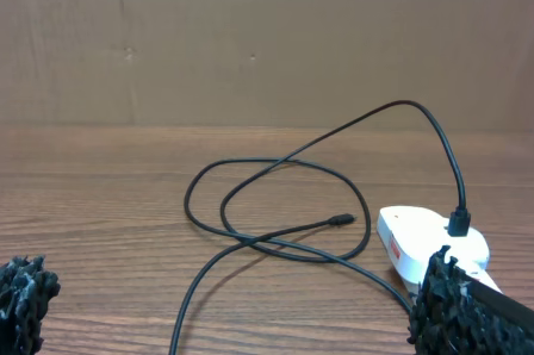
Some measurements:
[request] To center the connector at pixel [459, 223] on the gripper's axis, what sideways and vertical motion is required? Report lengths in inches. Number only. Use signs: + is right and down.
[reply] +6.8, +4.4
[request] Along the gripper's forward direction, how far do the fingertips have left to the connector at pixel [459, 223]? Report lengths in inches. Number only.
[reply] 6.8
